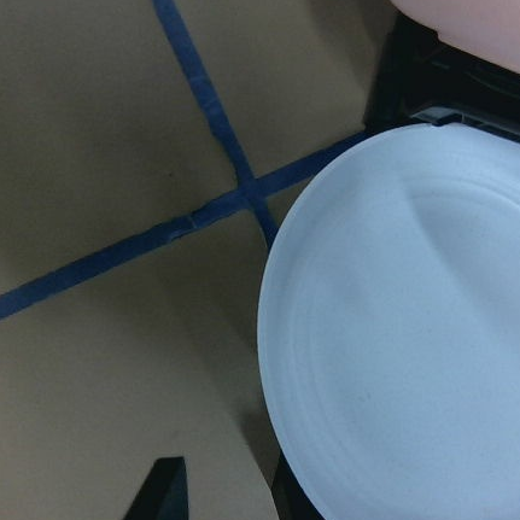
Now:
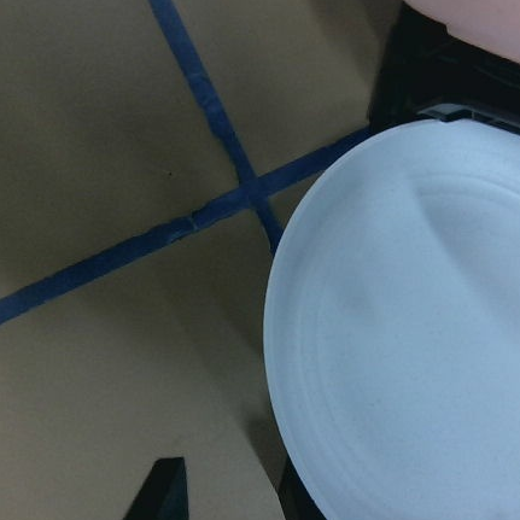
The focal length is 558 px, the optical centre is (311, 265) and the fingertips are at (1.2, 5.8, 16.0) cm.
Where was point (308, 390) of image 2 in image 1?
[297, 386]
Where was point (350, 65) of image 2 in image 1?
[347, 71]
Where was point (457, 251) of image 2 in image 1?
[449, 252]
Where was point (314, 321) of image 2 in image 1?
[303, 320]
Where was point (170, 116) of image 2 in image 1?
[172, 118]
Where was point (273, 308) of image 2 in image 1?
[267, 304]
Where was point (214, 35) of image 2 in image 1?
[216, 40]
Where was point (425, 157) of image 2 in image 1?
[418, 160]
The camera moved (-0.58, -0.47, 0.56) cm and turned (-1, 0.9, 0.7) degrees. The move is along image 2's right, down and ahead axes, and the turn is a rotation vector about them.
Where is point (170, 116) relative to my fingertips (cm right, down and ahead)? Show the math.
Same point in image 1: (172, 118)
Lens distortion: small
With the camera's turn undone = (172, 118) rotated by (1, -0.9, -0.7) degrees = (160, 109)
Shift in x = 160 − 170 = -10 px
Pixels from centre = 160 − 311 = -151 px
Depth = (focal length × move right − pixels from centre × move ahead) / shift = (558 × (-0.58) − (-151) × 0.56) / (-10) = (-323.64 − (-84.56)) / (-10) = -239.08 / (-10) = 23.9 cm
Right of the camera = (x − centre x) × depth / focal length = (170 − 311) × 23.9 / 558 = -6.0 cm
Down from the camera = (y − centre y) × depth / focal length = (116 − 265) × 23.9 / 558 = -6.4 cm
From the fingertips = (right, down, depth) − fingertips = (-6.0, -6.4, 23.9) − (1.2, 5.8, 16.0) = (-7.2, -12.2, 7.9) cm
If I closed now, would that point be between the fingertips? no
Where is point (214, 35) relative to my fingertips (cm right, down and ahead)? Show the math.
Same point in image 1: (216, 40)
Lens distortion: small, but the point shifts too little to triangulate reliably
Estimated depth ≈ 24.3 cm
Right of the camera = (x − centre x) × depth / focal length = (214 − 311) × 24.3 / 558 = -4.2 cm
Down from the camera = (y − centre y) × depth / focal length = (35 − 265) × 24.3 / 558 = -10.0 cm
From the fingertips = (right, down, depth) − fingertips = (-4.2, -10.0, 24.3) − (1.2, 5.8, 16.0) = (-5.4, -15.8, 8.3) cm
If I closed now, would that point be between the fingertips? no
